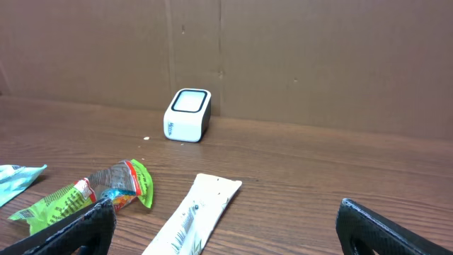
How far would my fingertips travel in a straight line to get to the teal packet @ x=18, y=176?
Looks like 0.434 m.
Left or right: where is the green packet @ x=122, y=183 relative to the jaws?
Easy: left.
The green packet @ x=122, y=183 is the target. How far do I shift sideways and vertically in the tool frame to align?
It's 0.150 m to the left and 0.141 m down.
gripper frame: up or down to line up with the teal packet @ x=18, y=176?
For pointing at the teal packet @ x=18, y=176, the required vertical shift in the tool frame is down.
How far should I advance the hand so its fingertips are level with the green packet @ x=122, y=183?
Roughly 0.195 m.
